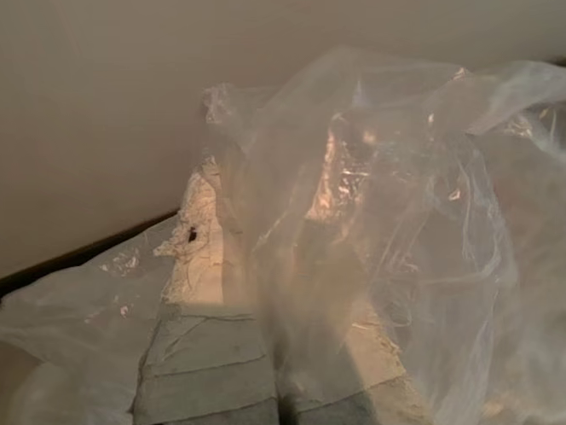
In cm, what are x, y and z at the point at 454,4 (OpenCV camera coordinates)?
(29.1, -35.9, 99.0)

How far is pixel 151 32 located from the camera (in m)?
0.70

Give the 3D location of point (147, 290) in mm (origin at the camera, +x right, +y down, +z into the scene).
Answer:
(-219, 126, 868)

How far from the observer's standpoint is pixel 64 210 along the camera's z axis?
84.6cm

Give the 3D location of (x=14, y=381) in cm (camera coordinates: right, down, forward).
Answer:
(-39.7, 25.1, 76.9)

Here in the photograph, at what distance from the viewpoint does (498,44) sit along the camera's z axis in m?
1.14

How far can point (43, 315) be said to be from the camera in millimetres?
840

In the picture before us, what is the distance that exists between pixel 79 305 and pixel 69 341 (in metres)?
0.06

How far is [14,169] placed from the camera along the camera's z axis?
730mm

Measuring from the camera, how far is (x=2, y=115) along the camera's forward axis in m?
0.67

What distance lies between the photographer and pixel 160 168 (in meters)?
0.89

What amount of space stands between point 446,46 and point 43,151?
0.74 metres

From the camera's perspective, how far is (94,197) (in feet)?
2.82

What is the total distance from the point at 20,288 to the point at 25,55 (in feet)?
1.39

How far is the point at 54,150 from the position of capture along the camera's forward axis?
74.6 centimetres
